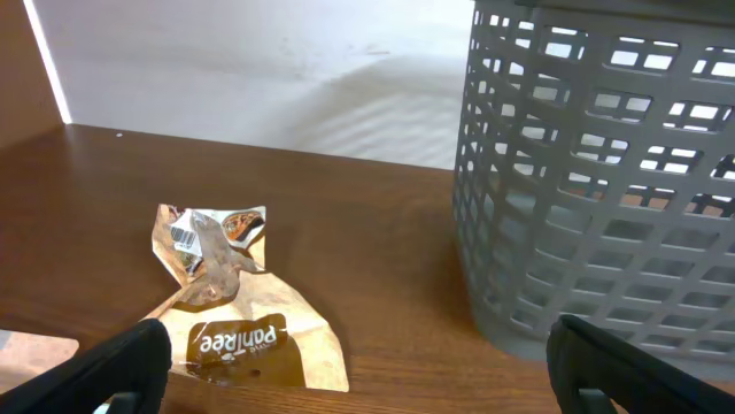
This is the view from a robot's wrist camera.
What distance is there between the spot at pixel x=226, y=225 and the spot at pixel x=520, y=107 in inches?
11.3in
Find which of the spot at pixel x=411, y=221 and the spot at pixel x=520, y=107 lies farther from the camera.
the spot at pixel x=411, y=221
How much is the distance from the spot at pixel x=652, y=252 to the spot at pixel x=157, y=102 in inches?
26.7in
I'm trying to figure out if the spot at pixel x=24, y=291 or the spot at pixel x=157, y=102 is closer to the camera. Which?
the spot at pixel x=24, y=291
